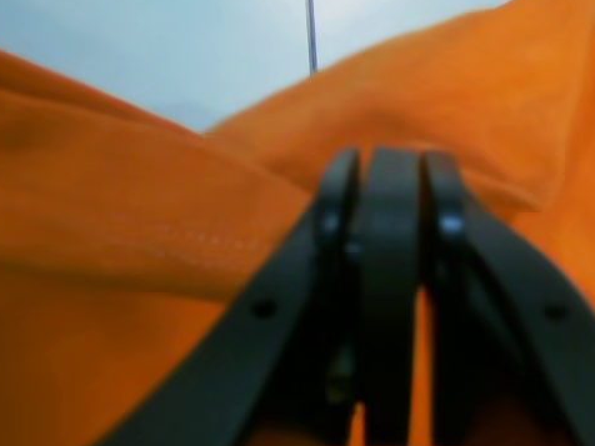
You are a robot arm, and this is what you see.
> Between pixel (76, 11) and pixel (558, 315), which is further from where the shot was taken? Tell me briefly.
pixel (76, 11)
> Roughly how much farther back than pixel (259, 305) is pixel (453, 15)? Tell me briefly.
That's about 8.6 centimetres.
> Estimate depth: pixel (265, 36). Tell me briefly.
That's 18.3 centimetres.
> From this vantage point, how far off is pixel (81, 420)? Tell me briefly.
Close to 18.2 centimetres.
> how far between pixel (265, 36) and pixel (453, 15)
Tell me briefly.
approx 4.8 centimetres
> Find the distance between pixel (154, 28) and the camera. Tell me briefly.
It's about 18.5 centimetres away.
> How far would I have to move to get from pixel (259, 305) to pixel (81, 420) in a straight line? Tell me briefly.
11.5 centimetres or so.
